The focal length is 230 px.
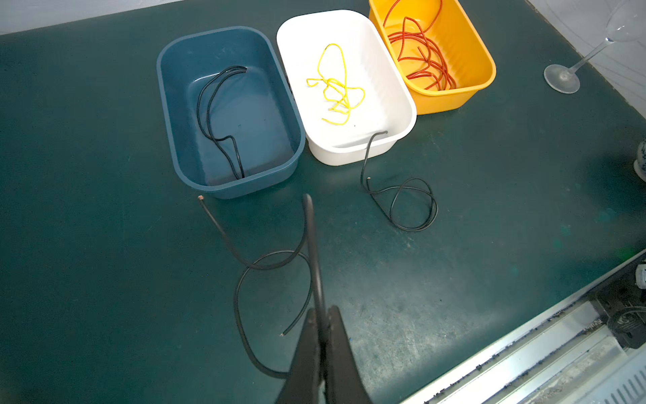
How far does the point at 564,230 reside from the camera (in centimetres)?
34.2

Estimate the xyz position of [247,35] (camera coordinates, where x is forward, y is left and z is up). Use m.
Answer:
(0.356, 0.112, 0.233)

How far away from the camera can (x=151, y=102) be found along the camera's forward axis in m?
0.374

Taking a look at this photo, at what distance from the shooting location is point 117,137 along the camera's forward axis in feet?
1.145

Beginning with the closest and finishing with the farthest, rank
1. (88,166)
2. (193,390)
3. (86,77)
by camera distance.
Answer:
(193,390) < (88,166) < (86,77)

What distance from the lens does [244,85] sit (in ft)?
1.281

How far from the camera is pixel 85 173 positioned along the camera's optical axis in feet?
1.073

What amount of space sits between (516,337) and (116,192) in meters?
0.570

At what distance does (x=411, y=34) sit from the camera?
0.458 m

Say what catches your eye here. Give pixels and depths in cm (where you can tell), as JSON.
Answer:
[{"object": "yellow tub", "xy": [451, 101], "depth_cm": 36.4}, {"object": "white tub", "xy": [352, 154], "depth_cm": 31.1}, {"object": "blue tub", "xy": [245, 190]}, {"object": "yellow cable", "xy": [337, 88]}]

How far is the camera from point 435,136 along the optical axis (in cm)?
38.6

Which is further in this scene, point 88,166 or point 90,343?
point 88,166

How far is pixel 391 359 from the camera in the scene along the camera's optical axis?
27.4 centimetres

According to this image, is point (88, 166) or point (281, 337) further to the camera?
point (88, 166)

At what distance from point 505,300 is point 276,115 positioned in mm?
416

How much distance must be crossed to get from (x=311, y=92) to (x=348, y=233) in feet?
0.776

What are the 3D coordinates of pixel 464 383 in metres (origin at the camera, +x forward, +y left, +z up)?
(0.271, -0.175, -0.212)

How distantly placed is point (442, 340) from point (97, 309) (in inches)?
16.69
